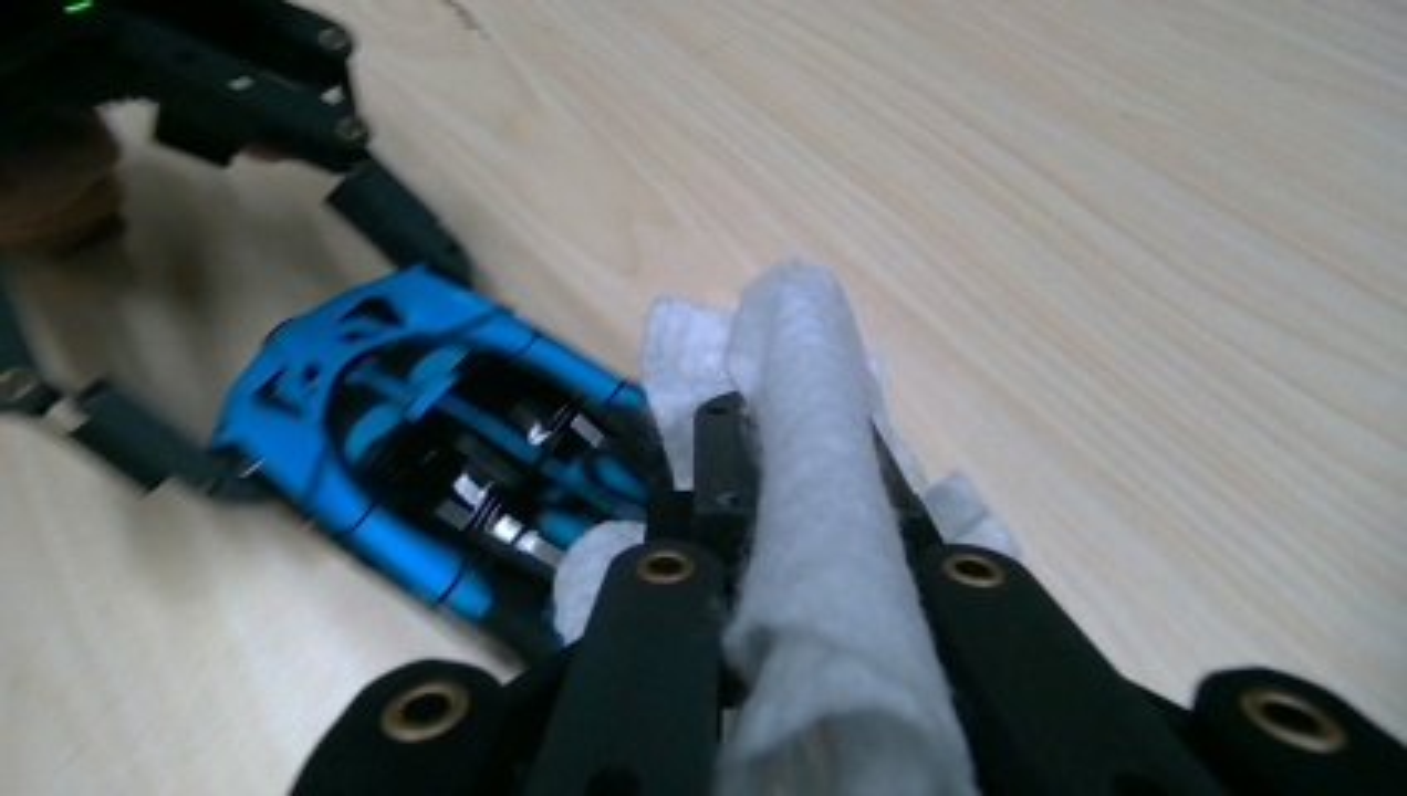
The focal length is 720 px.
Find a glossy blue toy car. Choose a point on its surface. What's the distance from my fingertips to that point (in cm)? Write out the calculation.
Where the fingertips would meet: at (759, 440), depth ≈ 11.2 cm
Glossy blue toy car: at (436, 429), depth ≈ 15.0 cm
Ahead = object depth - fingertip depth = 15.0 - 11.2 = 3.8 cm
Right of the fingertips ≈ -6.4 cm
Down from the fingertips ≈ 0.0 cm
Total distance = sqrt(ahead^2 + right^2 + down^2) = sqrt(3.8^2 + (-6.4)^2 + 0.0^2) = 7.4 cm
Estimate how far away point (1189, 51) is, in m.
0.281
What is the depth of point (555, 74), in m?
0.268
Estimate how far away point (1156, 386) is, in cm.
19.3
